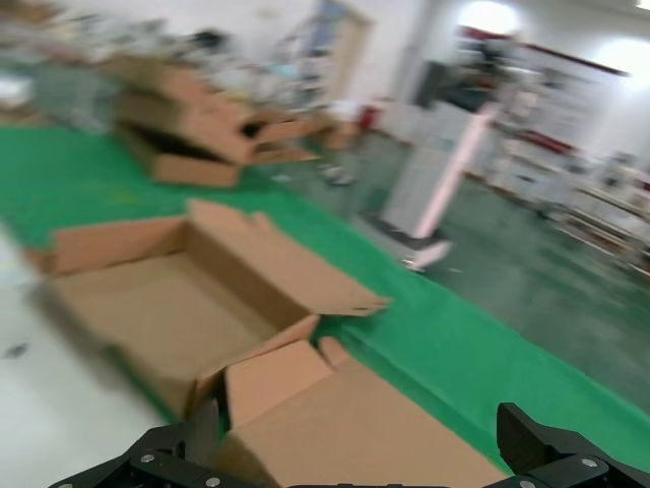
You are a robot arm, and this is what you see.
Relative to the camera, the point at 333,45 sits at a depth of 19.3 feet.
In this photo, of the point at 352,361 and the point at 500,84, the one closer to the camera is the point at 352,361.
The distance from the camera to the point at 621,266 is 17.9 feet.
The distance of the point at 207,316 from the point at 352,361 is about 0.6 feet.
In this image, the depth of the point at 624,28 is roughly 17.4 feet.
The depth at the point at 207,316 is 1.6 feet.
